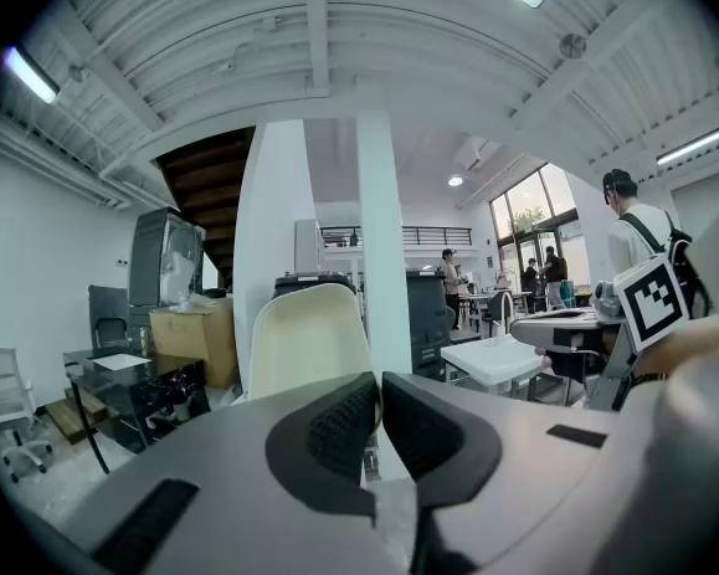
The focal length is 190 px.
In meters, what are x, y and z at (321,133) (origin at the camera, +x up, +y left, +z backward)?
(3.655, 0.987, -3.666)

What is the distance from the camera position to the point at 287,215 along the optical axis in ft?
6.689

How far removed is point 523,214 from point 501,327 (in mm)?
5826

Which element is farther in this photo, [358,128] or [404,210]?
[404,210]

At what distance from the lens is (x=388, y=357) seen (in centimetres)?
93.6

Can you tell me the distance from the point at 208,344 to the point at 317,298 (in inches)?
46.20

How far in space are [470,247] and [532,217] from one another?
2.233 meters

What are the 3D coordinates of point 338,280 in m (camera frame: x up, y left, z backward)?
(0.049, 0.142, -1.256)

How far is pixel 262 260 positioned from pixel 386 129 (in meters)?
1.314

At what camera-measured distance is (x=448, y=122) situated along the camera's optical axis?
1.180 meters

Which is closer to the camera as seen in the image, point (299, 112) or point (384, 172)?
point (384, 172)

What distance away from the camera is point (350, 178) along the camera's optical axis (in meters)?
5.333

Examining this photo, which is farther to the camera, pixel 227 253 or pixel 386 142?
pixel 227 253

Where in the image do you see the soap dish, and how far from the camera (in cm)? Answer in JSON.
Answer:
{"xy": [304, 339], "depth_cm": 13.5}

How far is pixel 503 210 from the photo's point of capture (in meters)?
5.050

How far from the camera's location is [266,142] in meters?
1.280

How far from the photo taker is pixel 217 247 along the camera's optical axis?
244.9 cm

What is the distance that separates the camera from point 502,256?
5.422 metres
